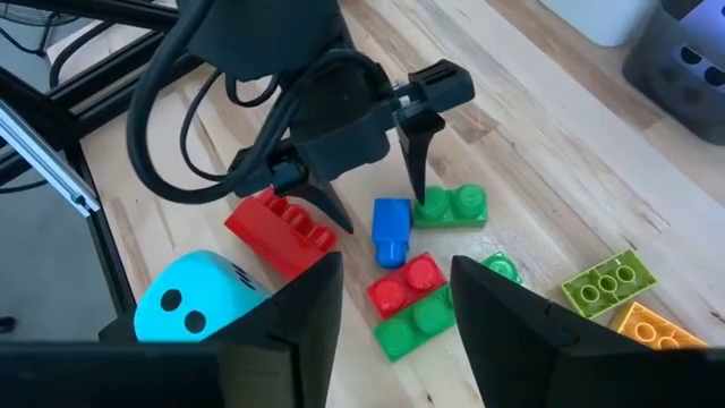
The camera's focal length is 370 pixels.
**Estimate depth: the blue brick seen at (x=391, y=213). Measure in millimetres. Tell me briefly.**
It's about 322 millimeters away.

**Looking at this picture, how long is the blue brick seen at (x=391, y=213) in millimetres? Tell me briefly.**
60 millimeters end to end.

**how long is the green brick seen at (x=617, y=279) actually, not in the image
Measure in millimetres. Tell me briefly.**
Roughly 63 millimeters.

